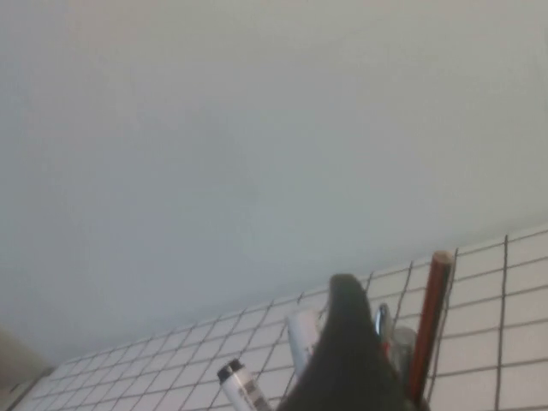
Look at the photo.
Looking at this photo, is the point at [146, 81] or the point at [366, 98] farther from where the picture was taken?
point at [146, 81]
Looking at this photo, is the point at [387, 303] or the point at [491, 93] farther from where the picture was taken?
point at [387, 303]
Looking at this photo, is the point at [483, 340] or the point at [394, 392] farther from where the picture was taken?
point at [483, 340]
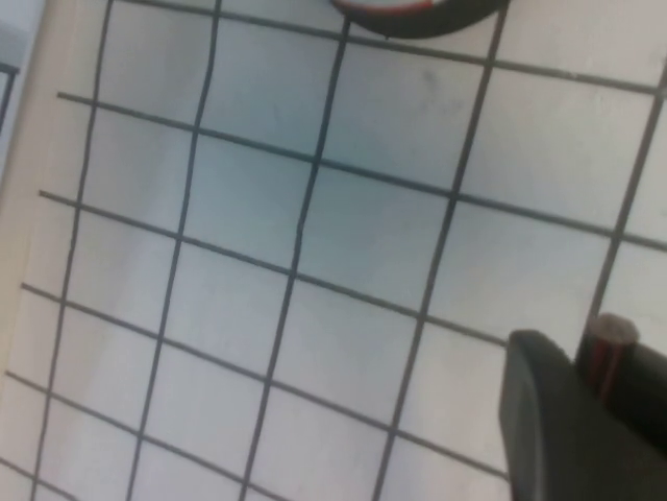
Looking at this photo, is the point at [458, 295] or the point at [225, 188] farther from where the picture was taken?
point at [225, 188]
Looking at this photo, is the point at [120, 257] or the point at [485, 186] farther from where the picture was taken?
point at [120, 257]
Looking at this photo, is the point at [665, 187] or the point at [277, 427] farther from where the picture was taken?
point at [277, 427]
